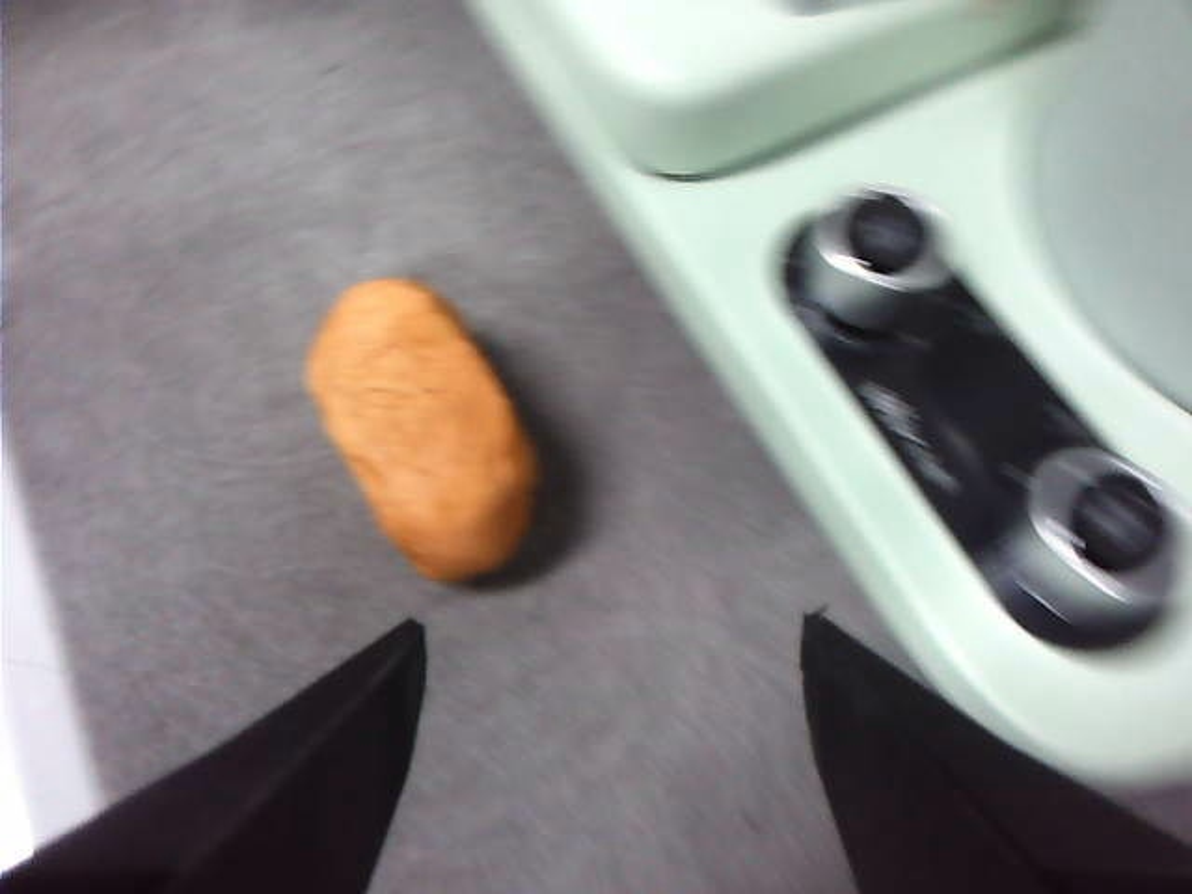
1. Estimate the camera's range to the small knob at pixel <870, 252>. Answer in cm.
The depth is 21.5 cm.
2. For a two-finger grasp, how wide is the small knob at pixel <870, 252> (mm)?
Approximately 36 mm.
